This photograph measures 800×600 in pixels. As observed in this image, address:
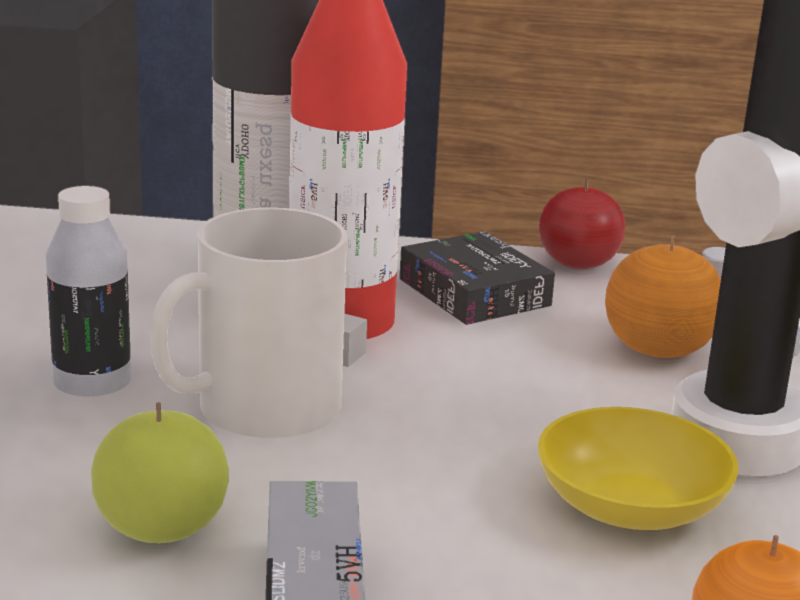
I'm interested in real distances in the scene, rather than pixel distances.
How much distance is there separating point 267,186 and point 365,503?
11.42 inches

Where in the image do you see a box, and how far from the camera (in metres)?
(476, 277), 1.030 metres

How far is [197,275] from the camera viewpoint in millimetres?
832

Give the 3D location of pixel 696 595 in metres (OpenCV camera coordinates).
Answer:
(0.138, 0.138, 0.671)

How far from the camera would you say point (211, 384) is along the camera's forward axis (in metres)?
0.864

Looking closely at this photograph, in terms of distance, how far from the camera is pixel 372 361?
0.962 meters

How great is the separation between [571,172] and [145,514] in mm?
2224

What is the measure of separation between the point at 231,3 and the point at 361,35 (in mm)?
105

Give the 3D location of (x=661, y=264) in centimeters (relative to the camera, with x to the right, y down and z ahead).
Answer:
(17.3, -2.4, 95.3)

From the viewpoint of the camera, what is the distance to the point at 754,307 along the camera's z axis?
0.816 m

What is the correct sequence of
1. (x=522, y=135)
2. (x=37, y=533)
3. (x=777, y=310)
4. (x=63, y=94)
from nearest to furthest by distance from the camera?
(x=37, y=533) < (x=777, y=310) < (x=63, y=94) < (x=522, y=135)

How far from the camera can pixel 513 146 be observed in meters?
2.856

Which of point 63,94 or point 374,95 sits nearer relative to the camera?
point 374,95

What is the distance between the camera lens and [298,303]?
0.830 meters

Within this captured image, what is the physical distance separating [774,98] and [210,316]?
1.123 ft

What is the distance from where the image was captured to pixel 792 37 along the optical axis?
0.754 m

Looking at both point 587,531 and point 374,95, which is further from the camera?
point 374,95

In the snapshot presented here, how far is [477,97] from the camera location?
2.823 meters
